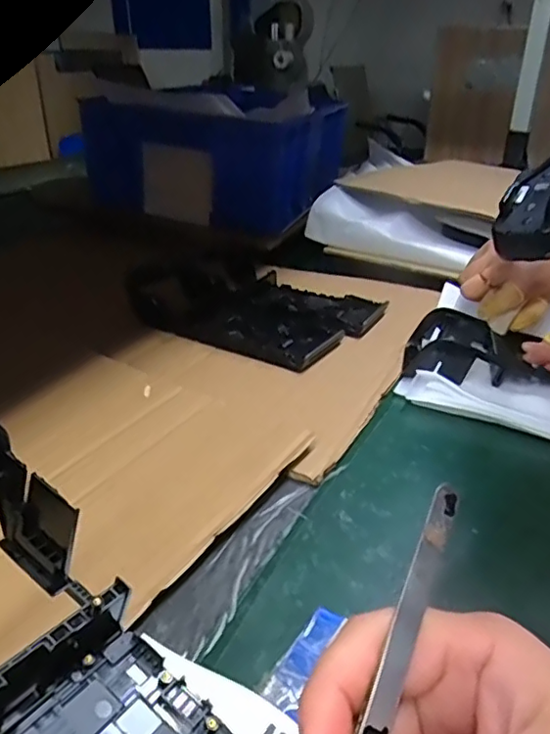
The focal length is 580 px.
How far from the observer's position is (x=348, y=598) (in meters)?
0.306

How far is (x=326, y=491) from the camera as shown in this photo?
377 mm

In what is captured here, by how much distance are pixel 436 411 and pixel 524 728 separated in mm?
336

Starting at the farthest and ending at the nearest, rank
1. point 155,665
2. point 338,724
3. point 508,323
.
1. point 508,323
2. point 155,665
3. point 338,724

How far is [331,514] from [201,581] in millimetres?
92

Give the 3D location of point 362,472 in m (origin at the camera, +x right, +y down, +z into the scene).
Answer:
(0.060, 0.072, 0.399)

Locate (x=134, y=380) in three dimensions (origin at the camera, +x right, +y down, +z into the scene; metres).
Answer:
(-0.115, 0.011, 0.478)

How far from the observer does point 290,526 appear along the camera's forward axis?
350 mm

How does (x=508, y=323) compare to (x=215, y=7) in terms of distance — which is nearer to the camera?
(x=508, y=323)

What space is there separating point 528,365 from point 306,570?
28.2cm

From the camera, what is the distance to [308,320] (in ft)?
1.895

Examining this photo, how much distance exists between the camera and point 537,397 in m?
0.461

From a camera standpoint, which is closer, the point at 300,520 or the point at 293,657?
the point at 293,657

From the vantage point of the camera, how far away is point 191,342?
1.790 feet

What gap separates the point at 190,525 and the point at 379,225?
51.2 centimetres

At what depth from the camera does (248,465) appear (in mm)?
374

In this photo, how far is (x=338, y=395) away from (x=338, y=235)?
0.332 metres

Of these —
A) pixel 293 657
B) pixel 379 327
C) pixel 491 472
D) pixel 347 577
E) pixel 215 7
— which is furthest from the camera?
pixel 215 7

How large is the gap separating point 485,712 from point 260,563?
0.190 meters

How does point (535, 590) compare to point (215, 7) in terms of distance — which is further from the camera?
point (215, 7)

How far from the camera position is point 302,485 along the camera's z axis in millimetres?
380

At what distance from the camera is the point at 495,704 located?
0.476 feet

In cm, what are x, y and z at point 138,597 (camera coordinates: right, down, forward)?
(-6.7, 11.4, 28.7)
